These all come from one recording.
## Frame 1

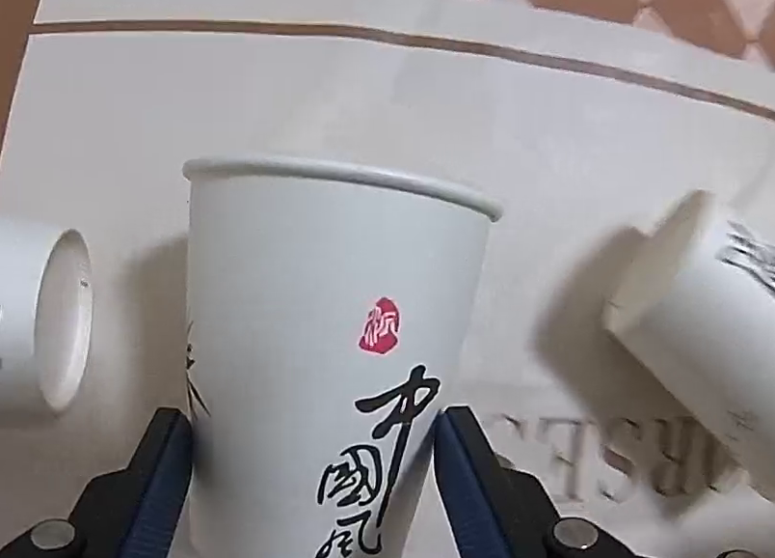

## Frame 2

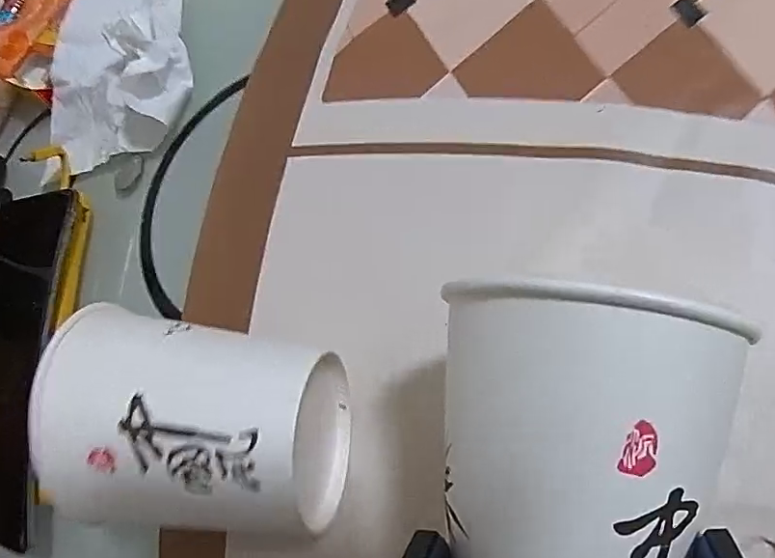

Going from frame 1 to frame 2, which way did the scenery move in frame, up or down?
Down
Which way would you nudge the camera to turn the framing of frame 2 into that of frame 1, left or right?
Right
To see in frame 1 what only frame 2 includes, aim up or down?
Up
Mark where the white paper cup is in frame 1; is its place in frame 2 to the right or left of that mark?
Right
